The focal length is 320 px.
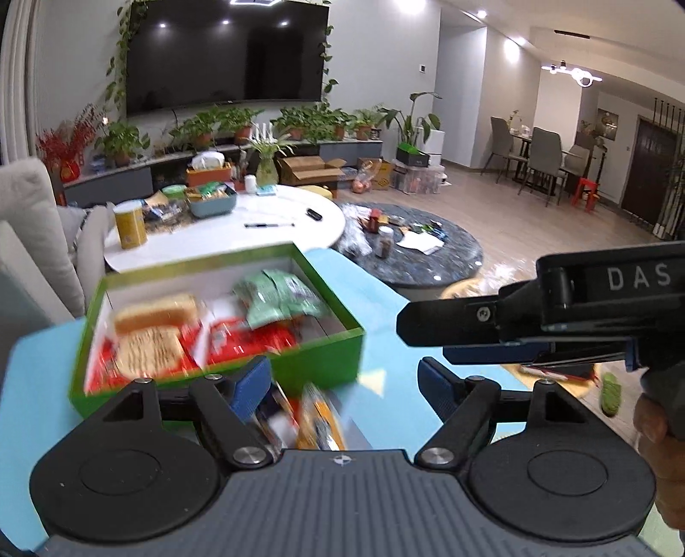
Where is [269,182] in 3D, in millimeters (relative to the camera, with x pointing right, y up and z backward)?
(-282, 404, -1168)

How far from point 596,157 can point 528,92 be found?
1.661m

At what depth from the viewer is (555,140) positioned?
9.014 feet

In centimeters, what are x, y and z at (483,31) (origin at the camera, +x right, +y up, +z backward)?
(182.6, 331.5, -284.7)

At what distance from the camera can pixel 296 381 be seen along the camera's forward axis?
279 mm

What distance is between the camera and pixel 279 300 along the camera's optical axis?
338 millimetres

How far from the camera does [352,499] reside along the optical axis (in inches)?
1.84

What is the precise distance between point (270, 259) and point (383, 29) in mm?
3126

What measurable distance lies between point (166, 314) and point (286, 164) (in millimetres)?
2054

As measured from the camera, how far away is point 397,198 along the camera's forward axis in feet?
8.503

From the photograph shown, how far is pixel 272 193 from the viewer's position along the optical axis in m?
1.138

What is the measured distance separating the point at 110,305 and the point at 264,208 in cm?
72.7

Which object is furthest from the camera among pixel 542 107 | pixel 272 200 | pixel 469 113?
pixel 542 107

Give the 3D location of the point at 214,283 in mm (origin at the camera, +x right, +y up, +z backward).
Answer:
(-173, 5, -409)

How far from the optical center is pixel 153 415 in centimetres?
6.6

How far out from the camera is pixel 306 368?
27.6 cm

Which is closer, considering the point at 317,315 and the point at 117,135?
the point at 317,315

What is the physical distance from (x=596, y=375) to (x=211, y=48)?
2.677 metres

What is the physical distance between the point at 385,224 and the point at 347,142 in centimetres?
179.7

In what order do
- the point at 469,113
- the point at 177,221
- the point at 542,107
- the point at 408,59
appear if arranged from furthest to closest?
the point at 542,107 > the point at 469,113 > the point at 408,59 > the point at 177,221

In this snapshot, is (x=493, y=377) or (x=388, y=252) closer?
(x=493, y=377)

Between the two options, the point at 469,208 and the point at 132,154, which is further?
the point at 469,208

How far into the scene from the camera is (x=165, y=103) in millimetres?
1750
